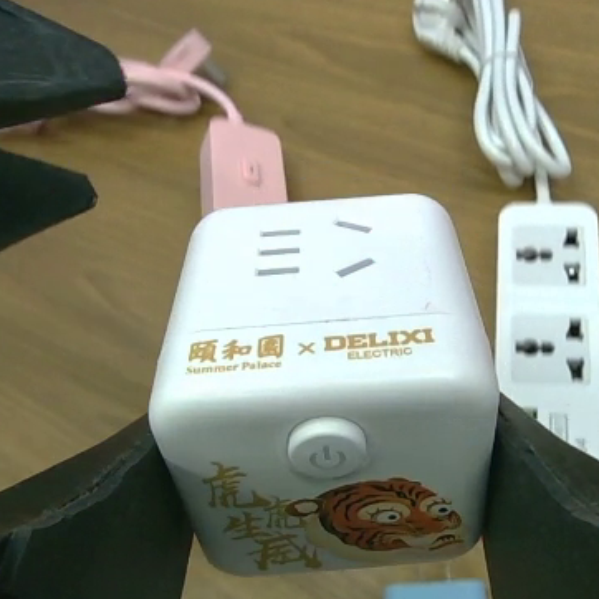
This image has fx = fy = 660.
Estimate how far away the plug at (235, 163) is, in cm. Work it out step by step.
Real size ≈ 4.7 cm
Edge pixels: (201, 167), (281, 158)
Size in the image = √((281 − 201)² + (167 − 158)²) = 81 px
Depth = focal length × real size / size in the image = 660 × 4.7 / 81 = 38.3 cm
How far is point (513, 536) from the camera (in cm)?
10.8
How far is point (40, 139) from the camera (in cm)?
45.0
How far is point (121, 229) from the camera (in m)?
0.403
